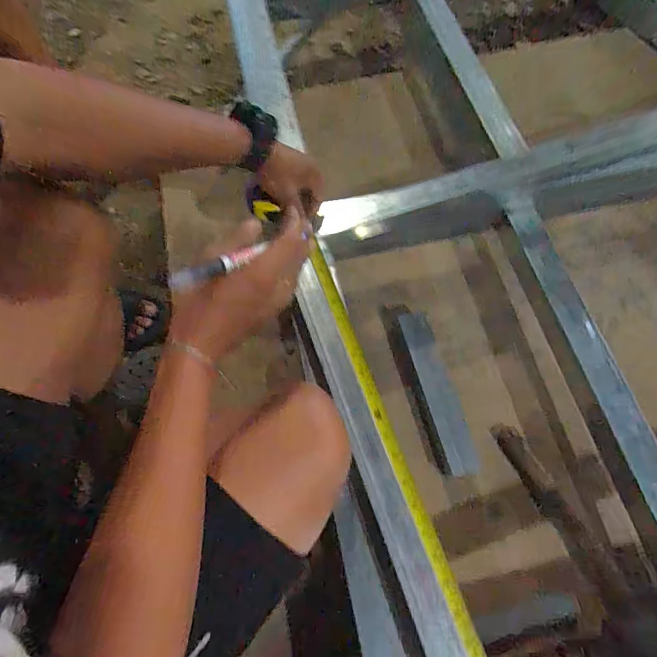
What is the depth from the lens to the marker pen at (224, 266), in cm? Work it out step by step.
Edge pixels: (168, 285), (268, 245)
True size across the line of sight ≈ 8.6 cm
Apparent size = sqrt((268 - 168)^2 + (285 - 245)^2) = 108 px
Focal length ≈ 410 px
Distance = focal length * true size / apparent size = 410 * 8.6 / 108 = 32.6 cm
